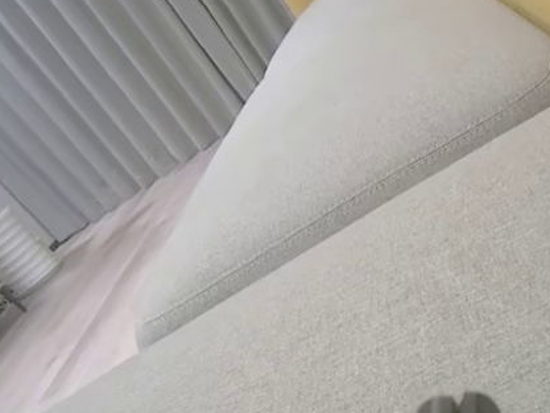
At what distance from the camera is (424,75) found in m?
0.727

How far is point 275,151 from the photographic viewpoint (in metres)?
0.833

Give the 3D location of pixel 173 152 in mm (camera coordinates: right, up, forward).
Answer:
(-554, 285, 4211)

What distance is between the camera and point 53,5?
3.984 m

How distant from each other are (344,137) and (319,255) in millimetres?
301

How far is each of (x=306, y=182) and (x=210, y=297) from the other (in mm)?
153

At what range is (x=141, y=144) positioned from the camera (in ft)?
13.827

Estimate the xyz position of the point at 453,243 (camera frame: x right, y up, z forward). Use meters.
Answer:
(0.084, -0.015, 0.309)

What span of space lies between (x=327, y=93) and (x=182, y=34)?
3.164 m

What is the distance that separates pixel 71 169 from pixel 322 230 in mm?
3833

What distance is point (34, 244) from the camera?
3.753 m

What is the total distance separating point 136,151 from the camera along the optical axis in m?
4.229

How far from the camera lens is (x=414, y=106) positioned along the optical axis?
67.7 cm

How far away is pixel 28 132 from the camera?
426.7cm

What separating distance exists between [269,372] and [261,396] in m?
0.016

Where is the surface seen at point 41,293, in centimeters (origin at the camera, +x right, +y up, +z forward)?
(-108.9, -43.7, 346.7)

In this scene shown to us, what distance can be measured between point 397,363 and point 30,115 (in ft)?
13.831

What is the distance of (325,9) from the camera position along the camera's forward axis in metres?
1.967
